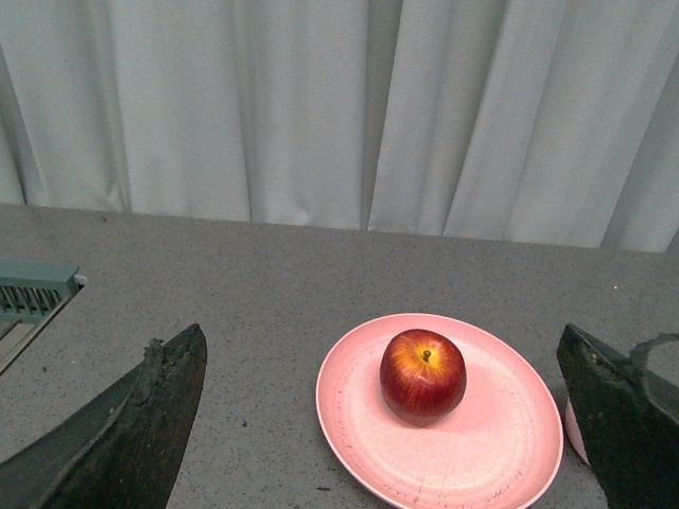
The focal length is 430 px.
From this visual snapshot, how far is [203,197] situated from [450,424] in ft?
1.727

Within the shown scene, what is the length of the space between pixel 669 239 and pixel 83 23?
3.188 feet

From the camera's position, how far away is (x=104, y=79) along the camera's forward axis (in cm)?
63.0

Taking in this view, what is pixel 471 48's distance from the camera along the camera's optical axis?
0.568 m

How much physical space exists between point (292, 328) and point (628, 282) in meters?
0.512

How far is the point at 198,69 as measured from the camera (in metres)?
0.595

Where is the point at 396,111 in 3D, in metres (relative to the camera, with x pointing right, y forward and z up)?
(0.082, 0.601, 0.212)

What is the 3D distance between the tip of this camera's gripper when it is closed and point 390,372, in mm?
287

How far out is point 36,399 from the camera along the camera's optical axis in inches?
16.00

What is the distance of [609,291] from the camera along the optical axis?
613 mm

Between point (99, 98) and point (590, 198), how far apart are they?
78.6 centimetres

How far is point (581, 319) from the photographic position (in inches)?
21.79

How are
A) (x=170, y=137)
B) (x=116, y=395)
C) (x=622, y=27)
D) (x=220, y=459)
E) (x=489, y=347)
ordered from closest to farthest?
(x=116, y=395), (x=220, y=459), (x=489, y=347), (x=622, y=27), (x=170, y=137)

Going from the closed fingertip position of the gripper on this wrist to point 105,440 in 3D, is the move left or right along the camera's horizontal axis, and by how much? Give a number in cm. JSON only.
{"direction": "left", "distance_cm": 4.6}

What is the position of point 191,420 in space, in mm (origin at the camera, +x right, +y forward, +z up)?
(-32, 92, -35)

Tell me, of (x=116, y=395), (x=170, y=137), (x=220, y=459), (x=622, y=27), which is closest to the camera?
(x=116, y=395)

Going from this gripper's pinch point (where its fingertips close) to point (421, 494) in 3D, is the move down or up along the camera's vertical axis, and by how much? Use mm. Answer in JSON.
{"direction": "down", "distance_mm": 172}

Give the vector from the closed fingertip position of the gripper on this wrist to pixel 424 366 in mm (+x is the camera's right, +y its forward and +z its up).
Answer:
(64, 265, -73)

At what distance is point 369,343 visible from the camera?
0.465 meters

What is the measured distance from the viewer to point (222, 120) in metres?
0.634

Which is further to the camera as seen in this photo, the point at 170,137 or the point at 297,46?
the point at 170,137

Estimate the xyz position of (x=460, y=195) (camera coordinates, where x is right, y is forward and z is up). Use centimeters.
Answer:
(19.3, 66.8, 10.3)

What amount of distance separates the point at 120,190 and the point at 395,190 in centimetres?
47.7

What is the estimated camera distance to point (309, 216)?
72.4cm

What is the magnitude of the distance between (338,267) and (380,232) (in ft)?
0.432

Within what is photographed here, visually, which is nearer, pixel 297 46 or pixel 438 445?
pixel 438 445
